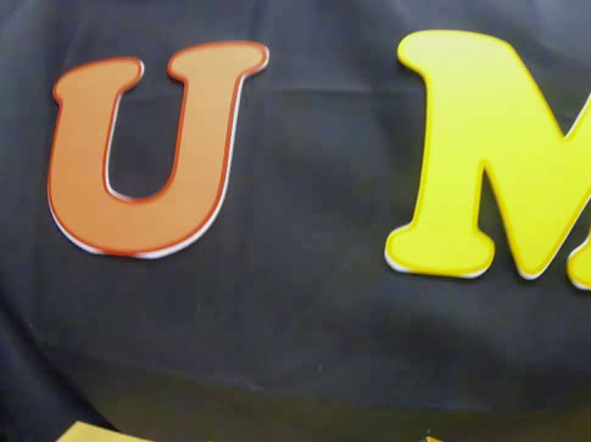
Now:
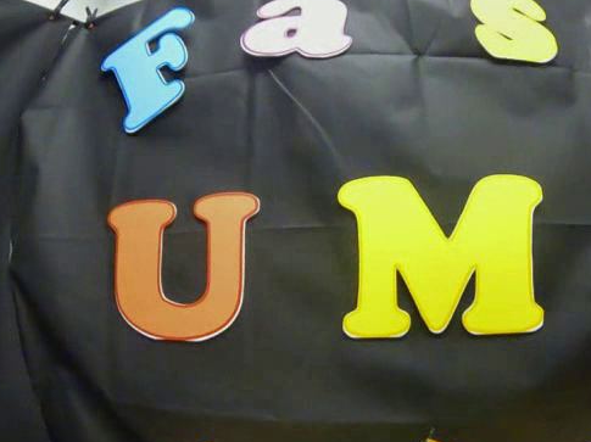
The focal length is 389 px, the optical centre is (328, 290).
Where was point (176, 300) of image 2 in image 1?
[126, 193]
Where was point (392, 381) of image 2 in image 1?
[449, 347]
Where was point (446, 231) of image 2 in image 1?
[562, 126]
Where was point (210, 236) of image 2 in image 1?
[186, 101]
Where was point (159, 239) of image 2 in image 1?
[113, 108]
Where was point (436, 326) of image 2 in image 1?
[531, 268]
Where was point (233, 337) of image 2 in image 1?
[207, 255]
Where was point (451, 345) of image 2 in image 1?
[543, 300]
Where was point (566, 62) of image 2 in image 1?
out of view
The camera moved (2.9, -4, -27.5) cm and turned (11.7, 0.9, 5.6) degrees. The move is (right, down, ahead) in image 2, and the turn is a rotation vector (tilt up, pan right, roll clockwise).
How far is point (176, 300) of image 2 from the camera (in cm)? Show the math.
Same point in image 1: (126, 193)
Lens distortion: too large to triangulate
Depth ~ 72.1 cm
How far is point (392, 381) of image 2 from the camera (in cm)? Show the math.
Same point in image 1: (449, 347)
Lens distortion: too large to triangulate
Depth ~ 69.6 cm
